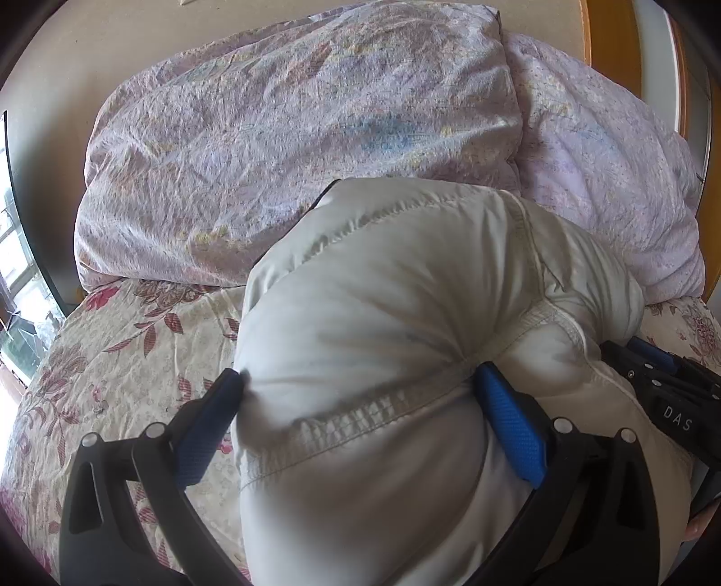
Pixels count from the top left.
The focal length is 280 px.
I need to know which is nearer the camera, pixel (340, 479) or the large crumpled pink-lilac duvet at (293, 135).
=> Pixel (340, 479), I think.
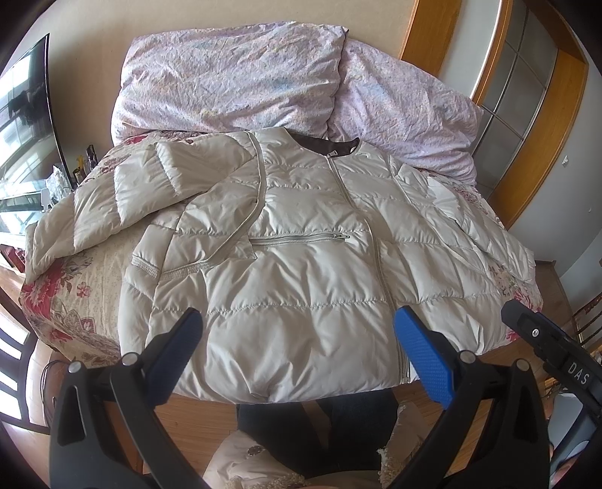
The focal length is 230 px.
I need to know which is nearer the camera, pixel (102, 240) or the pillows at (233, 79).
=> Pixel (102, 240), I think.
